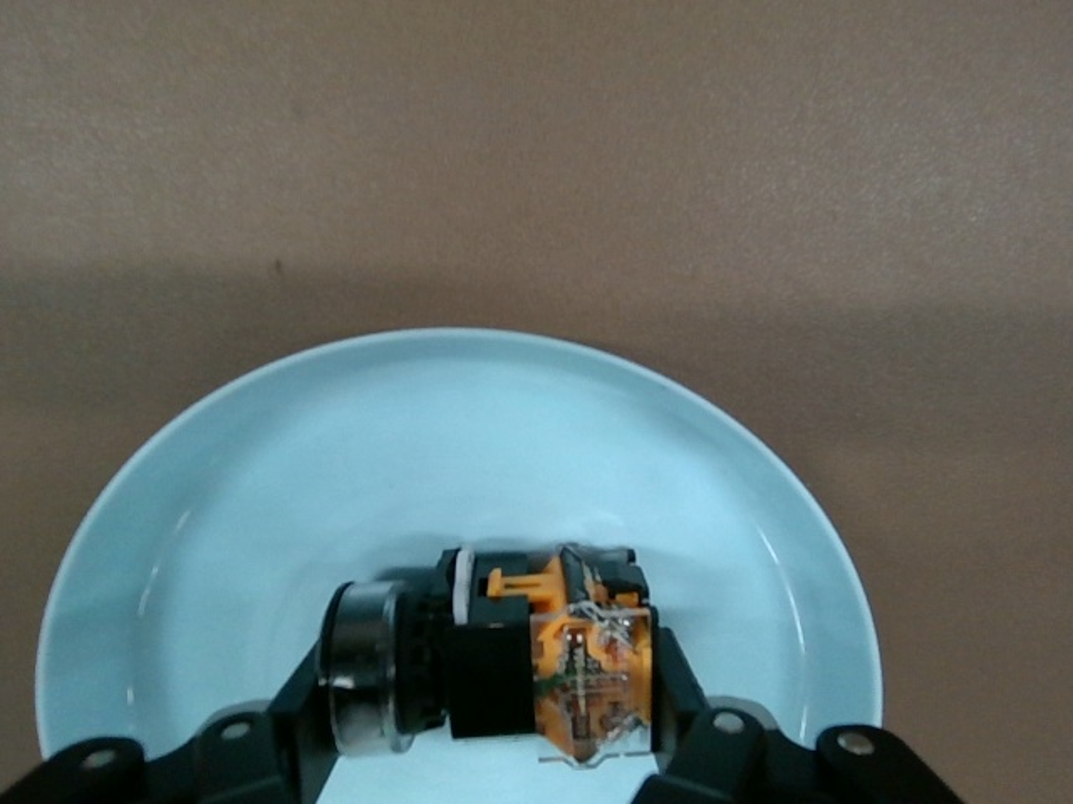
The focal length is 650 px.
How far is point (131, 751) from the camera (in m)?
0.104
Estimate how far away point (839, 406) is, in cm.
15.0
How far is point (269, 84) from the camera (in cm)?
13.5
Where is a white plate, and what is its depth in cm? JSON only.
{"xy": [362, 456], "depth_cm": 14.7}
